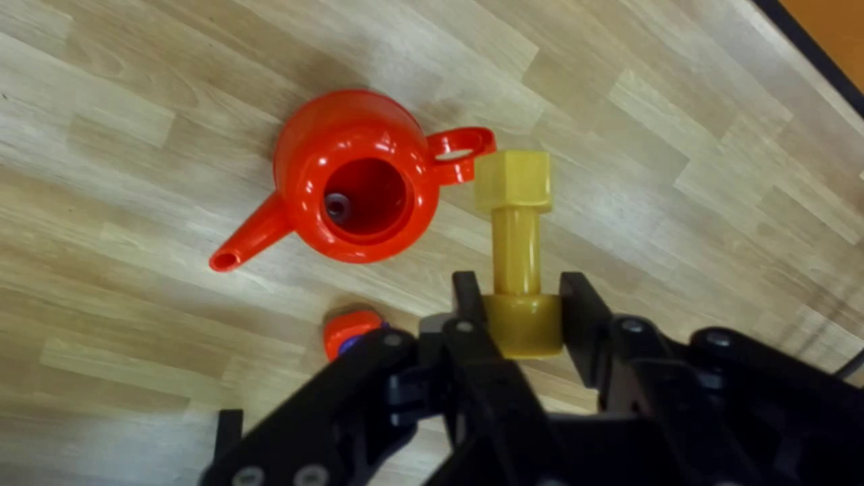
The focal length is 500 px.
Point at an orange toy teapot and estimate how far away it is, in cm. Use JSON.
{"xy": [358, 122], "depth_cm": 28.3}
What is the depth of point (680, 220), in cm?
46.1
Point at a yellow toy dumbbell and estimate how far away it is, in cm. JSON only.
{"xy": [517, 250], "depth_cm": 16.2}
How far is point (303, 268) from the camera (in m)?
0.389
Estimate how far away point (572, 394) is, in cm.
53.2
